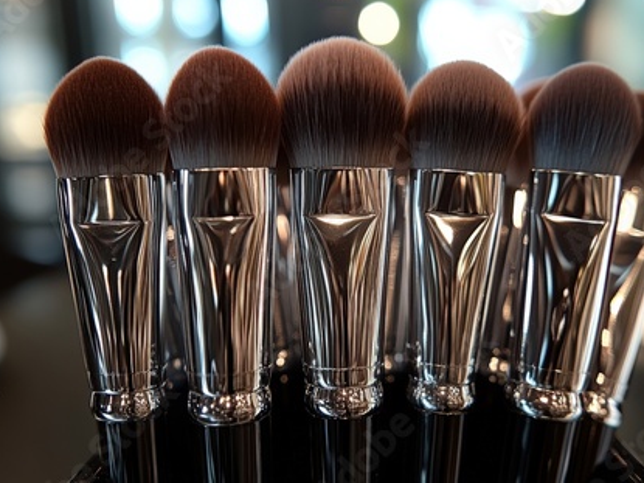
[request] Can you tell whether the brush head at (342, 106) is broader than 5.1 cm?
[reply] no
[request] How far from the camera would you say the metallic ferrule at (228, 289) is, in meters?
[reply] approximately 0.152 m
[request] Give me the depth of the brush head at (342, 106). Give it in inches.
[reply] approximately 6.0 in
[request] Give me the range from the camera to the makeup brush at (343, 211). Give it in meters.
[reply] approximately 0.153 m
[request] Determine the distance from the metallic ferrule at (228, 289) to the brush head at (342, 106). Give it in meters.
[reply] approximately 0.047 m
